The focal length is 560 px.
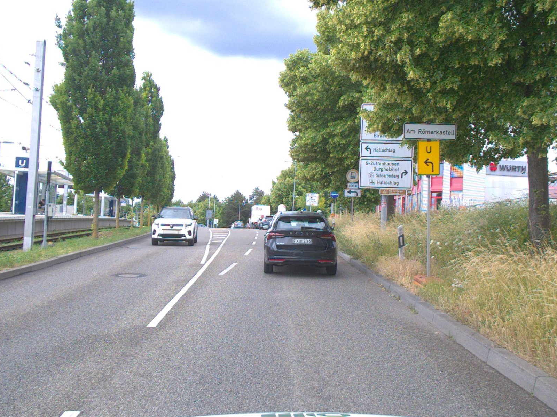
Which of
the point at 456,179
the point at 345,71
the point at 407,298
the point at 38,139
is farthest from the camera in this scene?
the point at 456,179

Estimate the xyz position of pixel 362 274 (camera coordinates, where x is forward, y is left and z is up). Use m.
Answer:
(13.74, -2.05, -1.54)

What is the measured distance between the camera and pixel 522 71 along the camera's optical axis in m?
10.9

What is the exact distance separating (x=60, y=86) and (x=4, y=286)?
53.0ft

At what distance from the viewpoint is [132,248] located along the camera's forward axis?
2161 cm

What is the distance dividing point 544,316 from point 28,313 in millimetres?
6614

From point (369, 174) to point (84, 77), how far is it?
1289 centimetres

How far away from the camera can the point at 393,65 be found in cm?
1012

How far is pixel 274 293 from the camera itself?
10251 millimetres

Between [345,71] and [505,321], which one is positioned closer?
[505,321]

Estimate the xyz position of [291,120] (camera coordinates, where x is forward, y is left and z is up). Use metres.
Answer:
(28.03, -0.65, 4.22)

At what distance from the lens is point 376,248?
577 inches

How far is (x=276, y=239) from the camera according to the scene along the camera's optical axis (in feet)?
40.7

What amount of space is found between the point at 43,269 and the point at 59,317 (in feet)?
19.7

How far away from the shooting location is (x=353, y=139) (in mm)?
23665

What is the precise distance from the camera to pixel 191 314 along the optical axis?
8.10m

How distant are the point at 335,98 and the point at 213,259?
1044 centimetres

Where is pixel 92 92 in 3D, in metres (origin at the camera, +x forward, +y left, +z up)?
(24.19, 8.04, 4.79)

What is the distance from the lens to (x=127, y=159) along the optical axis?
25.9 metres

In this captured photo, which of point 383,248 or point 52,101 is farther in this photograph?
point 52,101

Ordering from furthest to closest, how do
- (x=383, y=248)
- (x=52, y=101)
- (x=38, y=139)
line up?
1. (x=52, y=101)
2. (x=38, y=139)
3. (x=383, y=248)

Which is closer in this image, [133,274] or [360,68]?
[360,68]

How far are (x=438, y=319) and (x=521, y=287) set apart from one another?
2.10 meters
